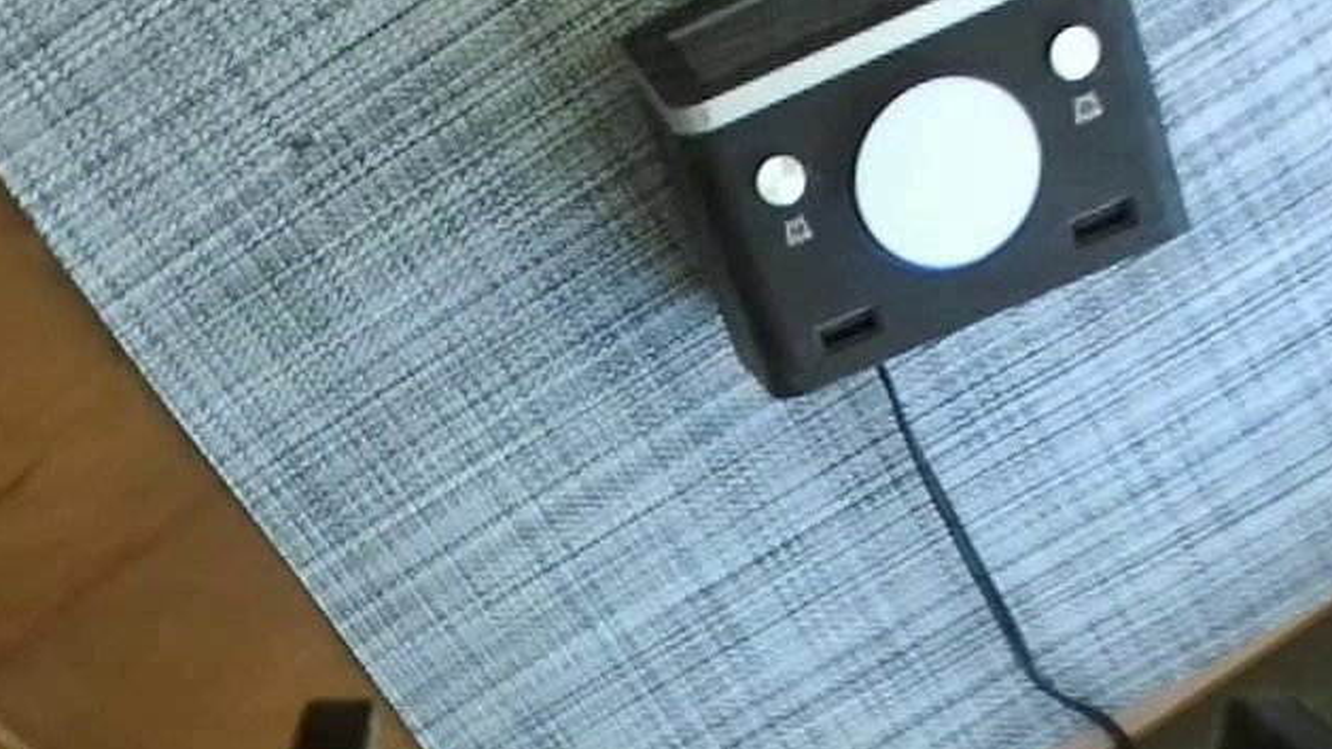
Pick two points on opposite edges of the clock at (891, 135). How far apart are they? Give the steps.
Actual span ~ 9.9 cm
Endpoints: (690, 221), (1137, 31)
Span in the image = sqrt((1137 - 690)**2 + (221 - 31)**2) = 486 px
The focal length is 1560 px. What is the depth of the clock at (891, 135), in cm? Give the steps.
Depth = focal length * actual span / span in the image = 1560 * 9.9 / 486 = 31.8 cm
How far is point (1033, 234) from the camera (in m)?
0.342
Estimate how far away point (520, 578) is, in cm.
43.9
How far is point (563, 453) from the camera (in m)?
0.426
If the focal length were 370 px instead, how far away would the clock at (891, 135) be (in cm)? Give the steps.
Depth = focal length * actual span / span in the image = 370 * 9.9 / 486 = 7.5 cm
